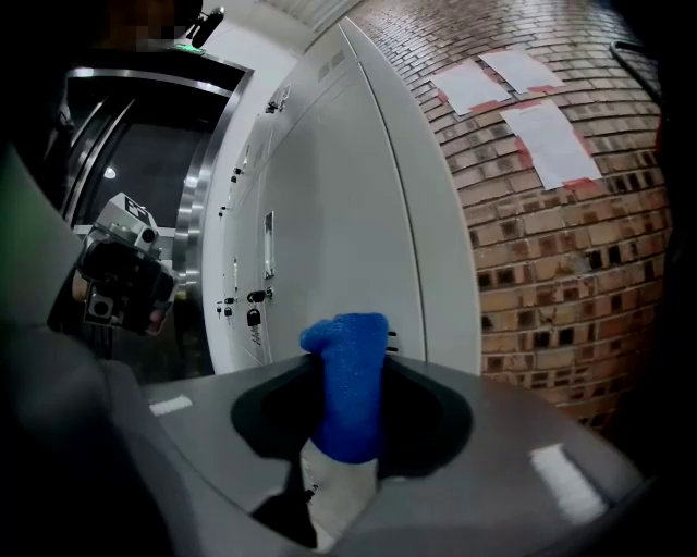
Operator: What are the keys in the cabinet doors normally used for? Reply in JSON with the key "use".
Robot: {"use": "locking and unlocking the doors"}
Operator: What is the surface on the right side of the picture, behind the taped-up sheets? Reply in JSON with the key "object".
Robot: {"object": "brick wall"}
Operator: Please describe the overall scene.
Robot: A gripper is holding something bright blue in front of a row of pale grey metal lockers. A brick wall with white sheets taped to it is on the right, and a dark, metal-framed doorway is on the left. Another device with a camera-like unit is also visible on the left.
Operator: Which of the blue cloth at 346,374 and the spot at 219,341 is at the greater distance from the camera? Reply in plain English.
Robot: The more distant is the spot at 219,341.
